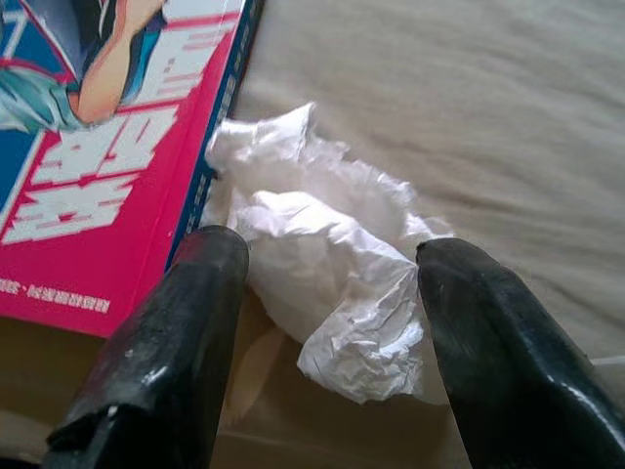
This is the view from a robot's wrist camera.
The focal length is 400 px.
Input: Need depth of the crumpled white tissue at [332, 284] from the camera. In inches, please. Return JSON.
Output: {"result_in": 4}
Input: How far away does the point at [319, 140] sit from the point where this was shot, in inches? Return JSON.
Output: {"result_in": 5}
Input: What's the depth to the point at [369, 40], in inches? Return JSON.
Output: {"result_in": 6}
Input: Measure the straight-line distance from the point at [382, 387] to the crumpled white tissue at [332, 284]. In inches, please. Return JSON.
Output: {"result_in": 1}
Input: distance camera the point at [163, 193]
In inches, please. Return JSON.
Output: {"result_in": 4}
